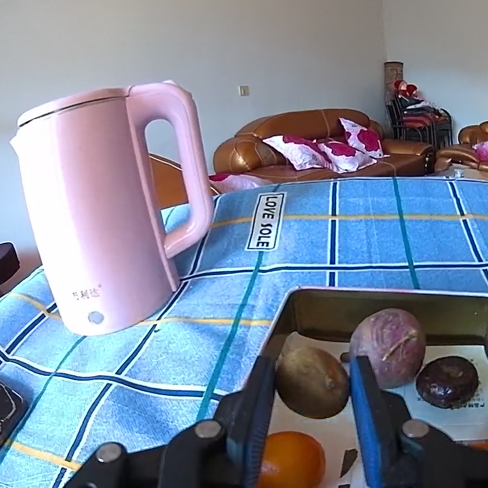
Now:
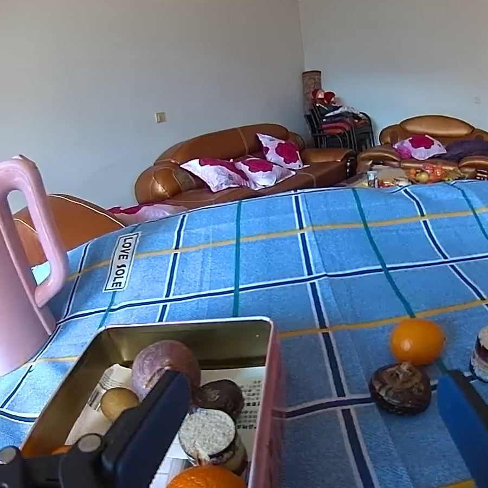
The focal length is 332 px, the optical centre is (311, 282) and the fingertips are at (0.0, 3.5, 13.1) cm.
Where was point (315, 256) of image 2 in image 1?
[481, 244]
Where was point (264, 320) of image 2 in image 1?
out of view
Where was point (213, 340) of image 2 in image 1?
[427, 313]
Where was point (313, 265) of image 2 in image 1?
[480, 253]
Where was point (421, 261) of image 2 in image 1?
out of view
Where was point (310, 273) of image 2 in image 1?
[480, 260]
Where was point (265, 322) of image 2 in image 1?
out of view
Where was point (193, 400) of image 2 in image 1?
[432, 377]
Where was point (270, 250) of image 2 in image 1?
[436, 231]
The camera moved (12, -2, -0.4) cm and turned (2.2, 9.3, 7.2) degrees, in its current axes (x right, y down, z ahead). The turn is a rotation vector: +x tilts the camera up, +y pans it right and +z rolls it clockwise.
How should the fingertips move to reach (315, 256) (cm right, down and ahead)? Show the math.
Same point in image 1: (481, 244)
Lens distortion: too large to triangulate
Depth by eye ≈ 36.0 cm
Right of the camera = (x − centre x) × depth ÷ focal length = (315 − 311) × 36.0 ÷ 332 = 0.4 cm
Down from the camera = (y − centre y) × depth ÷ focal length = (256 − 282) × 36.0 ÷ 332 = -2.8 cm
From the fingertips = (right, down, depth) − fingertips = (0.4, -2.8, 36.0) − (0.0, 3.5, 13.1) = (0.4, -6.3, 22.9) cm
Between the fingers? no
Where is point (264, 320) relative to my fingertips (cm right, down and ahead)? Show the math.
Same point in image 1: out of view, so can't triangulate
Depth by eye ≈ 21.7 cm
Right of the camera = (x − centre x) × depth ÷ focal length = (264 − 311) × 21.7 ÷ 332 = -3.1 cm
Down from the camera = (y − centre y) × depth ÷ focal length = (320 − 282) × 21.7 ÷ 332 = 2.5 cm
From the fingertips = (right, down, depth) − fingertips = (-3.1, 2.5, 21.7) − (0.0, 3.5, 13.1) = (-3.1, -1.0, 8.6) cm
Between the fingers? no
